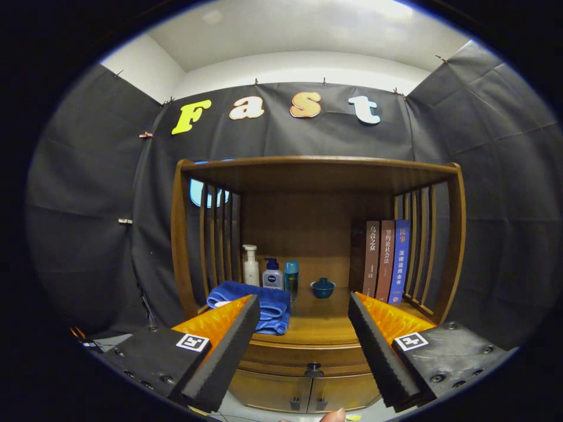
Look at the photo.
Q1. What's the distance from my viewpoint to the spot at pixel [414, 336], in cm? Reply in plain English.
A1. The distance from the camera to the spot at pixel [414, 336] is 5.2 cm.

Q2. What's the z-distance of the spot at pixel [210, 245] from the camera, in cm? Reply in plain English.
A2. Looking through the camera, the spot at pixel [210, 245] is about 47.3 cm away.

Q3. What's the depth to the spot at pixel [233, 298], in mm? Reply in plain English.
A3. From the lens, the spot at pixel [233, 298] is about 375 mm away.

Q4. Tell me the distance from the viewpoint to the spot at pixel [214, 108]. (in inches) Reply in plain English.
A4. The range from the camera to the spot at pixel [214, 108] is 43.5 in.

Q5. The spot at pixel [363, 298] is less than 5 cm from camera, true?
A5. no

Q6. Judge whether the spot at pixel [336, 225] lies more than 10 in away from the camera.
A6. yes

